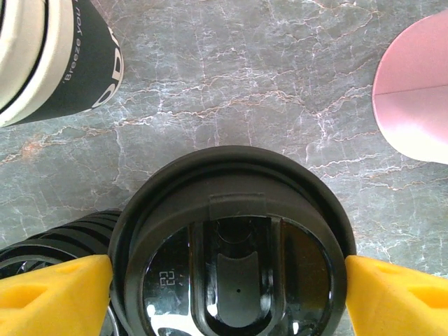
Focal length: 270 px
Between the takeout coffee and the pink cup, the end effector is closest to the takeout coffee.
